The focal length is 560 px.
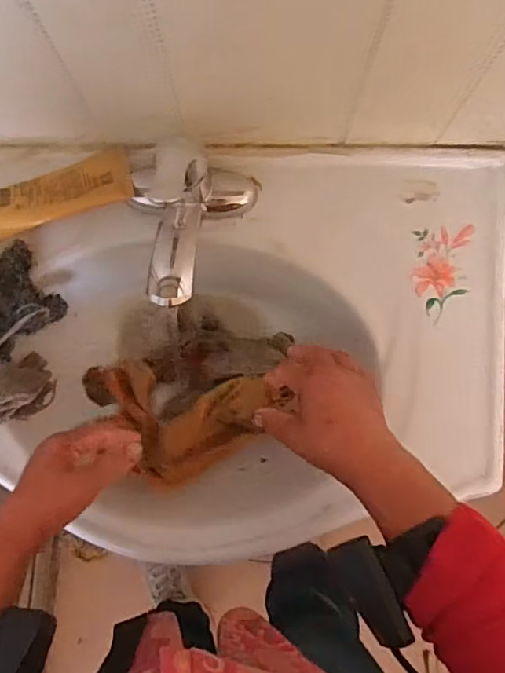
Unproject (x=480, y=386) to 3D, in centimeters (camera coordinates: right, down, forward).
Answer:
(20.4, 4.6, 54.7)

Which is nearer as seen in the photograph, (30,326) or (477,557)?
(477,557)

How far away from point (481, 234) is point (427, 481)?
26.8 centimetres

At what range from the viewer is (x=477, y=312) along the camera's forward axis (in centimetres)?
55.9

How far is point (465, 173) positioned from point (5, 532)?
1.695 ft

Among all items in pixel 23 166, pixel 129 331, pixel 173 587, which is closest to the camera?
pixel 23 166

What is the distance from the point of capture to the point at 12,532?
15.01 inches

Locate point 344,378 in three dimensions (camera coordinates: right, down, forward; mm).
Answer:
(69, 33, 461)

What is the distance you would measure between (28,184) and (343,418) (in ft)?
1.274

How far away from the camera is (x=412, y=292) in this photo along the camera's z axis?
0.565 m

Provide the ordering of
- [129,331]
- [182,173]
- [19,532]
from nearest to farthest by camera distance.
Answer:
[19,532], [182,173], [129,331]

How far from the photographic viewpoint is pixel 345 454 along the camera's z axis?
41.6cm

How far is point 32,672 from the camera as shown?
0.332 m

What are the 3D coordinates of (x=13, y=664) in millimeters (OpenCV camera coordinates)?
(-148, 201, 327)

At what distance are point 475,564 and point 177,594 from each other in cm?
97.3

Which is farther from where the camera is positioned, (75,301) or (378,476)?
(75,301)

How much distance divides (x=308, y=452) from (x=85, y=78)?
1.167 ft

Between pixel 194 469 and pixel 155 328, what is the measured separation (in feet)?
0.675

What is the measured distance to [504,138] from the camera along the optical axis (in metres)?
0.558

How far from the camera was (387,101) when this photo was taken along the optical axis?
19.54 inches

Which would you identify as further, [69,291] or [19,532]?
[69,291]

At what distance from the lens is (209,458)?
0.548 m

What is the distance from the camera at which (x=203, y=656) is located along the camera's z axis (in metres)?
0.312
